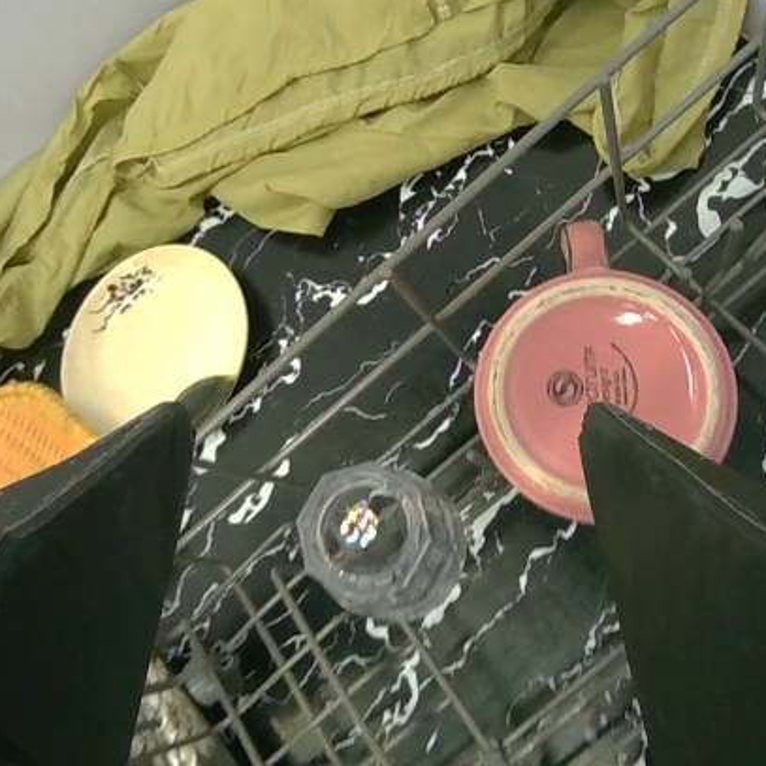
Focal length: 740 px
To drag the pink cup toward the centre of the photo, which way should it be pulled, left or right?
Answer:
left
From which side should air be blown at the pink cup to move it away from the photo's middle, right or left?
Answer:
left
